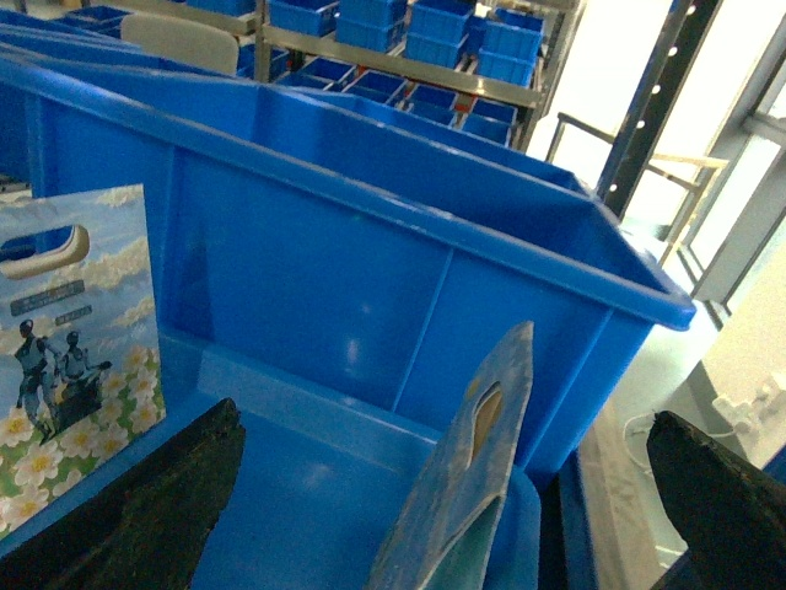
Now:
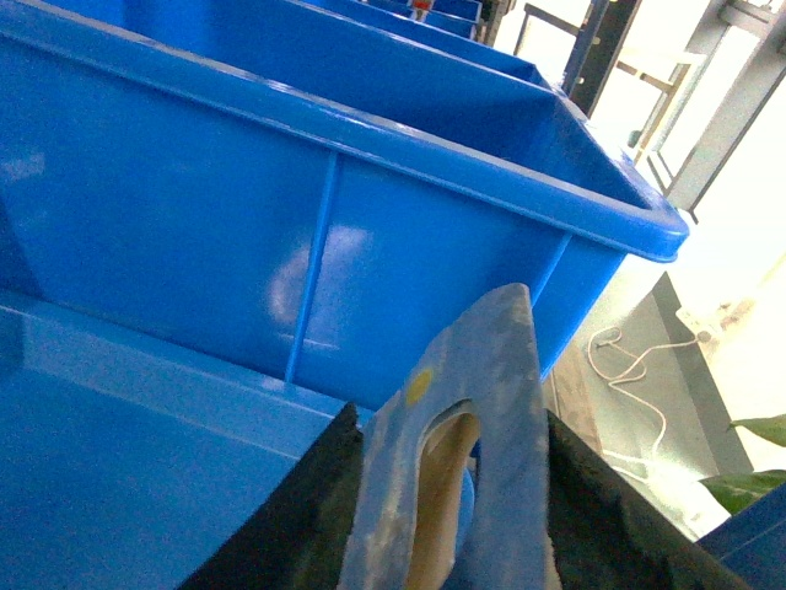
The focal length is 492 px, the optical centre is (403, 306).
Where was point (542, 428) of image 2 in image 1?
on the gripper
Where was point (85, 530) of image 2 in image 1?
[252, 508]
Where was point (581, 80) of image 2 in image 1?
[615, 187]
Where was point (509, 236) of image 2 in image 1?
[568, 310]
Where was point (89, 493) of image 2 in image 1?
[251, 483]
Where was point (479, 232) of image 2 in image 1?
[547, 306]
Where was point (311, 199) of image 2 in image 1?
[430, 279]
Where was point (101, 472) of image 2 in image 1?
[257, 470]
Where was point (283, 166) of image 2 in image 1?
[414, 256]
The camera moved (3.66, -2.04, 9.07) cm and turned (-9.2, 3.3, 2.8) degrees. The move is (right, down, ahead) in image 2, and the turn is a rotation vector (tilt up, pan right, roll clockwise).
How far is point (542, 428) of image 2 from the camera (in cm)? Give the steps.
In image 1: it moves with the camera, so can't triangulate
Estimated depth ≈ 8.3 cm
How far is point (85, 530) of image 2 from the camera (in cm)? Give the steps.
In image 1: (252, 508)
Lens distortion: small
With the camera's turn undone = (252, 508) rotated by (9.2, -3.3, -2.8) degrees = (237, 431)
Parallax in x = 237 − 85 = 152 px
Pixels from centre = 237 − 403 = -166 px
Depth = (focal length × move right − pixels from centre × move ahead) ÷ parallax = (492 × 3.66 − (-166) × 9.07) ÷ 152 = (1800.72 − (-1505.62)) ÷ 152 = 3306.34 ÷ 152 = 21.8 cm
